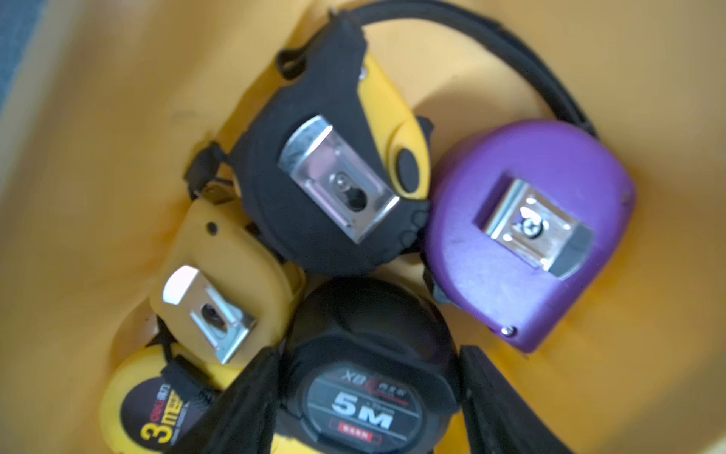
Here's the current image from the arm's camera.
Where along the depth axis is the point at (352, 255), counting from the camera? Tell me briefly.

Looking through the camera, the point at (352, 255) is about 8.7 cm away.

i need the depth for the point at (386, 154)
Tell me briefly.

The depth of the point at (386, 154) is 8.0 cm.

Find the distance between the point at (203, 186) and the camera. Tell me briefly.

In this image, the depth of the point at (203, 186) is roughly 9.4 cm.

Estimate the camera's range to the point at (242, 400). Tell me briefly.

In camera coordinates, the point at (242, 400) has a depth of 6.3 cm.

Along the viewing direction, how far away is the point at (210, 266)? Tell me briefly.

The z-distance from the camera to the point at (210, 266) is 9.3 cm.

